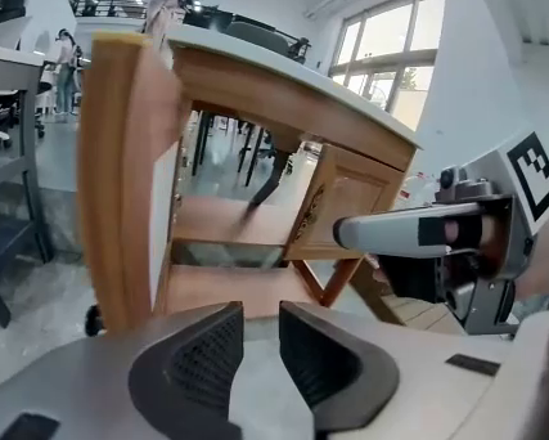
Let me know whether the spot at (206, 263) is farther from the camera than 40 cm.
yes
90 cm: is the spot at (426, 189) farther than that from the camera?
yes
What's the z-distance of the spot at (392, 140) from the camera (centimetres)? Number only.
40.8
Checking: how far is the spot at (297, 102) from my camera right now (centimetres)? Number only.
29.5
Tell me the distance between the spot at (206, 263) and the spot at (369, 58). (in centimetres) Number only.
523.3
